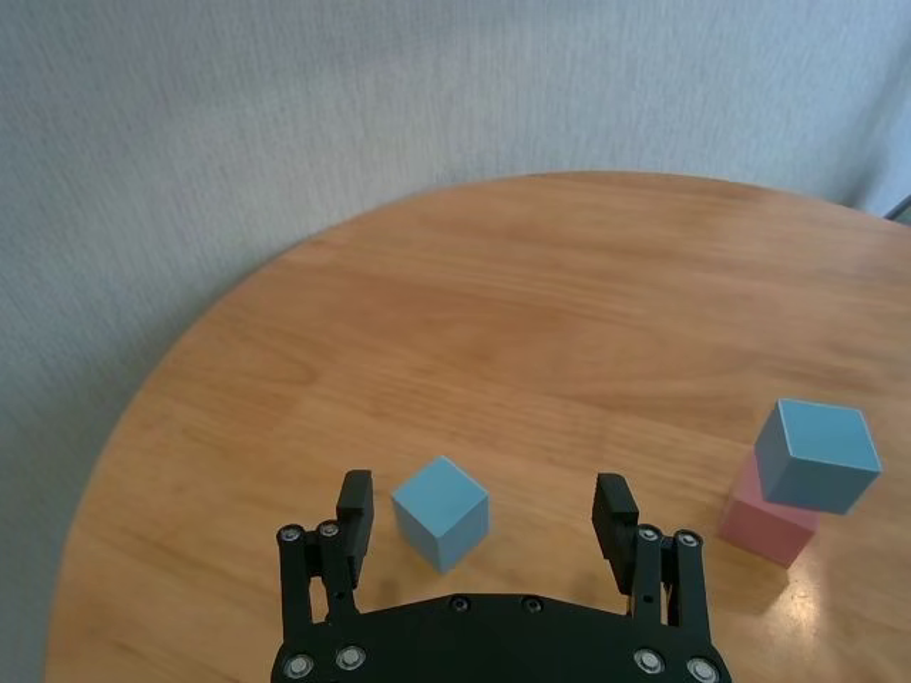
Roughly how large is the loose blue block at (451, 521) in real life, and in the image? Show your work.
Physical size: about 4.3 cm
Edge pixels: (408, 478), (476, 545)
Size in pixels = sqrt((476 - 408)^2 + (545 - 478)^2) = 95 px
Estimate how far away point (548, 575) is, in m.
0.235
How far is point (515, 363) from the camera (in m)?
0.334
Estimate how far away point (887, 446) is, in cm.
27.3
